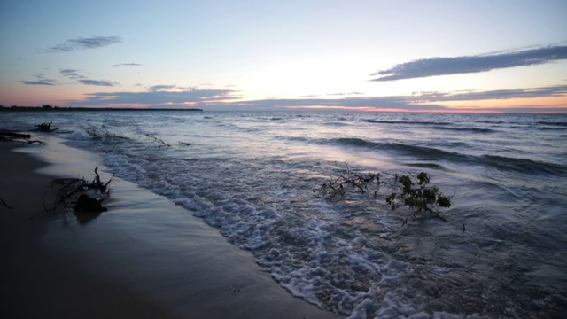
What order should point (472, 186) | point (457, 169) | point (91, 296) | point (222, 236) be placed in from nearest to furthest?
point (91, 296) → point (222, 236) → point (472, 186) → point (457, 169)

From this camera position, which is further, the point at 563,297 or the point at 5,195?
the point at 5,195

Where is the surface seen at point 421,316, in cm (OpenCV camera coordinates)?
(143, 163, 301)

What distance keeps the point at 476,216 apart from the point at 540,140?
2021cm

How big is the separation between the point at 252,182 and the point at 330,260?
4506 mm

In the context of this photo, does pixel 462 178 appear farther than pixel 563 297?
Yes

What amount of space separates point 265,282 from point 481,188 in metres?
7.37

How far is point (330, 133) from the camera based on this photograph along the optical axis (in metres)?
26.8

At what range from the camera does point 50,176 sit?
8.04 meters

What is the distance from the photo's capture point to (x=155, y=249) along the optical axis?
4.14 metres

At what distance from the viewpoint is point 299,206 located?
6352mm

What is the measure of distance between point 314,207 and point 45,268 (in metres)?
4.53

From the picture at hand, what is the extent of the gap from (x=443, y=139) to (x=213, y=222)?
20.2 m

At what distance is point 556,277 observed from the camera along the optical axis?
3.79 m

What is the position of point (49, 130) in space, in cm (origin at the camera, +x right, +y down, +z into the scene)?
(-1786, -219, 2214)

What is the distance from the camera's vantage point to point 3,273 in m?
3.21

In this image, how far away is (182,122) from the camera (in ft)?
137

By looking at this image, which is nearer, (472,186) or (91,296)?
(91,296)

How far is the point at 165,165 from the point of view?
10664 millimetres

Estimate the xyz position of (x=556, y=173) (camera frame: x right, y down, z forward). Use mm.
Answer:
(9850, 495, 10469)

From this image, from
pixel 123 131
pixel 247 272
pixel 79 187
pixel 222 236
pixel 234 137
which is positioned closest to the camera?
pixel 247 272

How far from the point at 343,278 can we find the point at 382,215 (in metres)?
2.56

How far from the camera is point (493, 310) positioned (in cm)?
313
